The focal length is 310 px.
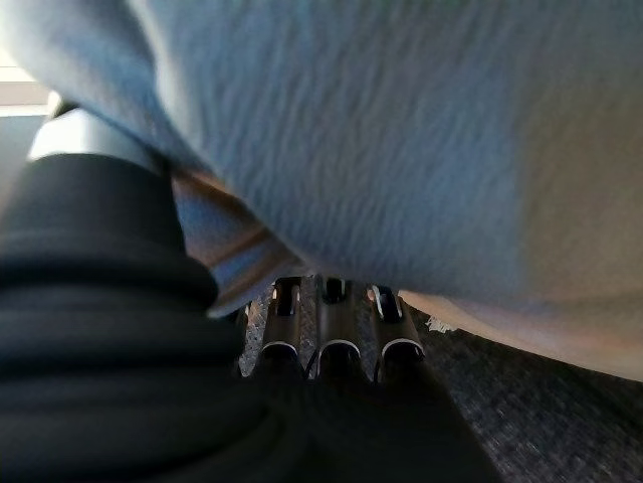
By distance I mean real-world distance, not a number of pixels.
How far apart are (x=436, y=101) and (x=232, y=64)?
3.4 centimetres

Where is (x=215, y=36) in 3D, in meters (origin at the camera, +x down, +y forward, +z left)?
(-0.029, 0.050, 0.013)

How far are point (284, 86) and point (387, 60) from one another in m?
0.02

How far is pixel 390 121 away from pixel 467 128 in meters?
0.01

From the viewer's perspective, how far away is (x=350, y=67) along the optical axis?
0.167 ft

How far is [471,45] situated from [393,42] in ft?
0.04

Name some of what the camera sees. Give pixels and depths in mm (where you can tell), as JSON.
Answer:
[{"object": "grey seat fabric", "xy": [522, 404]}, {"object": "cushion", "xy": [382, 132], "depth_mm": 56}]

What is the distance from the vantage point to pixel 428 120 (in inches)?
2.13

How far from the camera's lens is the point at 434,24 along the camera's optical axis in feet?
0.15

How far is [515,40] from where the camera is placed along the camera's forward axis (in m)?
0.05

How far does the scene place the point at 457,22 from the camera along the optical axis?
0.154 ft

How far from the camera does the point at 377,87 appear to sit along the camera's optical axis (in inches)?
2.05

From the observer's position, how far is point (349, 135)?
57 millimetres

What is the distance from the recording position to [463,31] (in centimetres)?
4.7

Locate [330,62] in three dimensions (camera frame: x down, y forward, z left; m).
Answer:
(-0.025, 0.051, -0.005)
